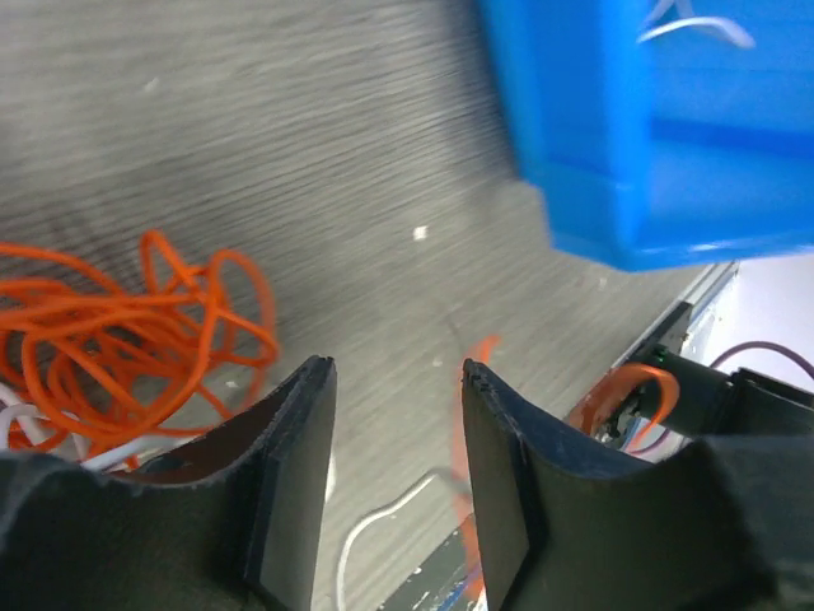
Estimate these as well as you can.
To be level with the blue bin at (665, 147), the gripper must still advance 9.1 cm.
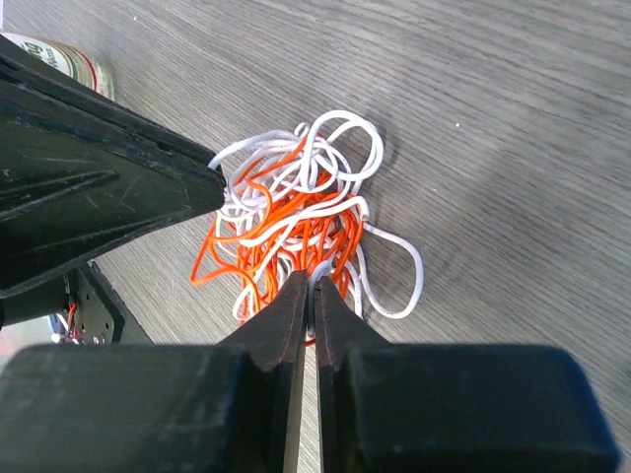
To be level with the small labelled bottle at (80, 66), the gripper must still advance 18.1 cm.
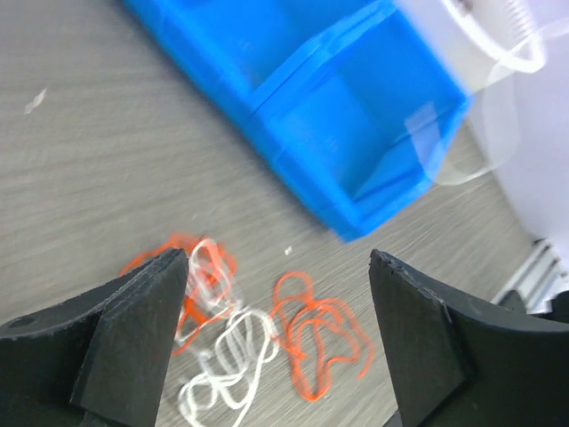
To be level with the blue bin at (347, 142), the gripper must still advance 26.9 cm.
